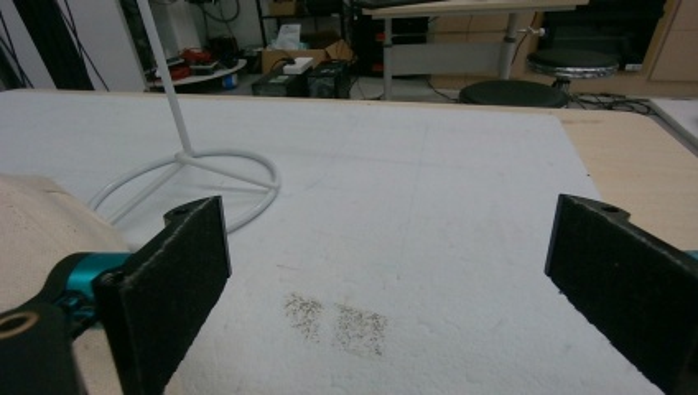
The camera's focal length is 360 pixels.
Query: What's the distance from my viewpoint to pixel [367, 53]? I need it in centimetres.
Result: 260.0 centimetres
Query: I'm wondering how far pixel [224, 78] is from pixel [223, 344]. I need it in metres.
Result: 2.946 metres
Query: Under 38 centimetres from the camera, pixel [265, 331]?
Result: yes
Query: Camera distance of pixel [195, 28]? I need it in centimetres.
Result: 281.2 centimetres
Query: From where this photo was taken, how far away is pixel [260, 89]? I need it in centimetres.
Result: 160.5 centimetres
